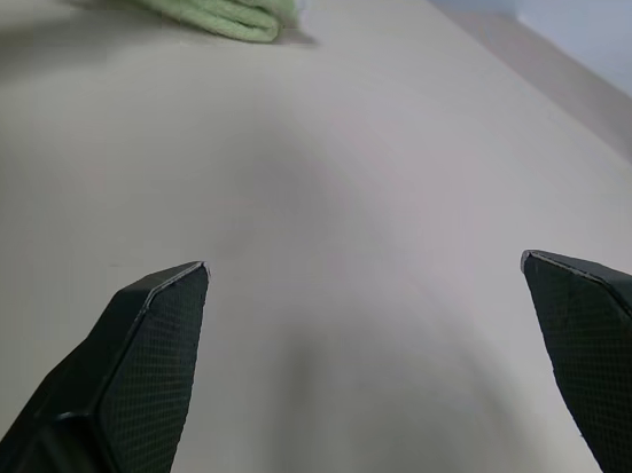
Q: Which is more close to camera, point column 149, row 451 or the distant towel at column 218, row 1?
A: point column 149, row 451
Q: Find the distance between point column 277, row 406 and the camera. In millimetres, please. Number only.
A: 169
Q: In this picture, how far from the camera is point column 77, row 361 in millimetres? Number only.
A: 62
